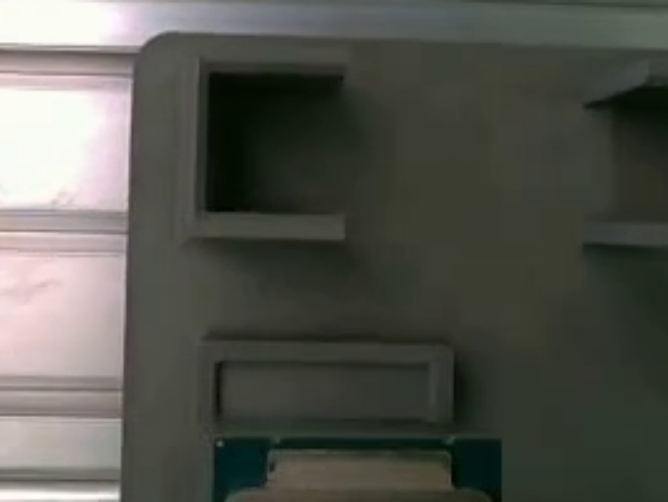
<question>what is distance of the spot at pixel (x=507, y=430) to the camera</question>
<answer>9.6 in.</answer>
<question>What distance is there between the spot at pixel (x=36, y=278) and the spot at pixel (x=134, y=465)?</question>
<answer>2.0 in.</answer>
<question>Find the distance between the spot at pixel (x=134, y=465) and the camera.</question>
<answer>9.3 in.</answer>
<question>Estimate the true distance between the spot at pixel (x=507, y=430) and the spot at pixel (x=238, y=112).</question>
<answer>3.9 in.</answer>
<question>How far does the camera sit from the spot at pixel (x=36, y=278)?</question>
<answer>9.4 in.</answer>
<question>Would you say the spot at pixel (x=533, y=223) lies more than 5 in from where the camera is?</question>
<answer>Yes.</answer>
